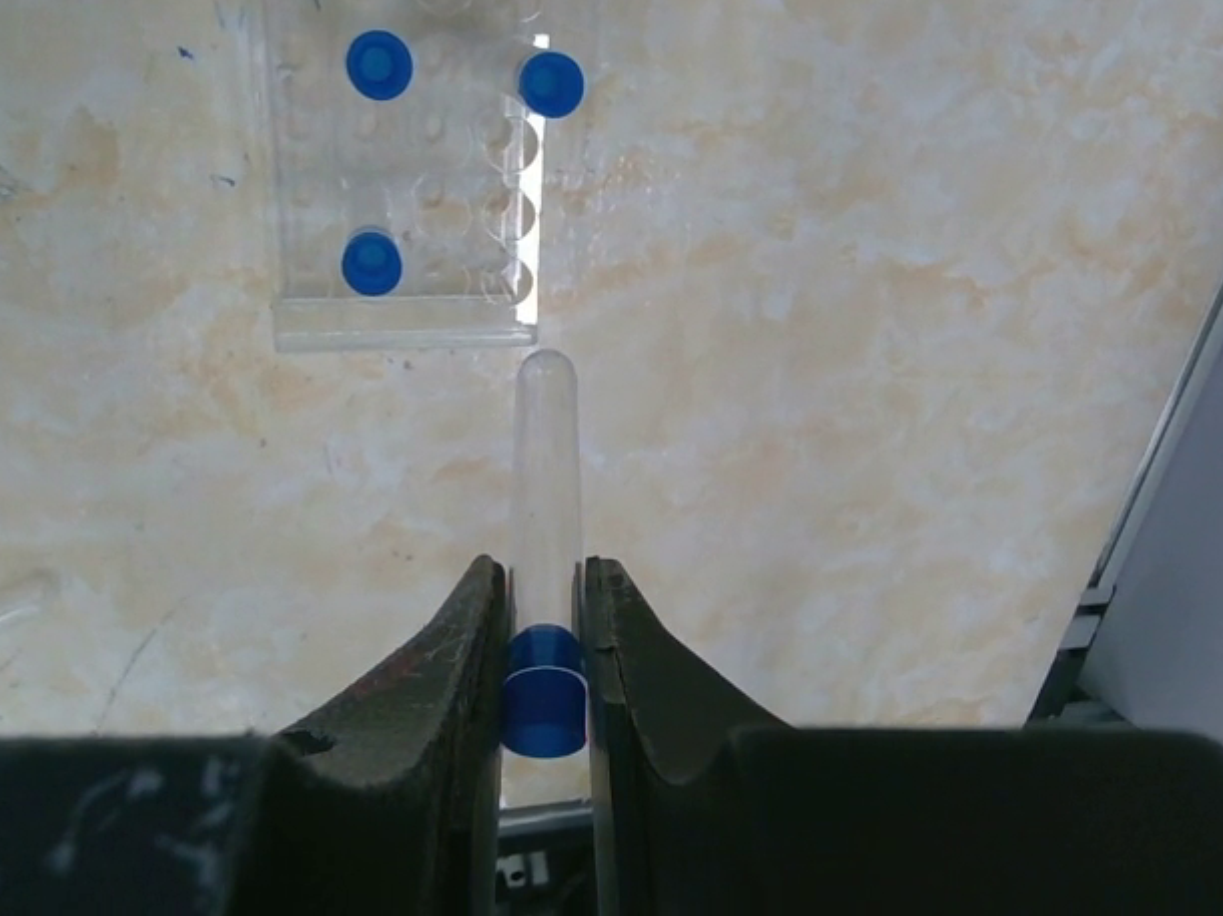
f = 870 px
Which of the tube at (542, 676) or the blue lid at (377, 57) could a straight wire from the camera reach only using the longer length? the blue lid
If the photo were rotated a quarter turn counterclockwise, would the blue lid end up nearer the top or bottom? bottom
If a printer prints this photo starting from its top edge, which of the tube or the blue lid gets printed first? the blue lid
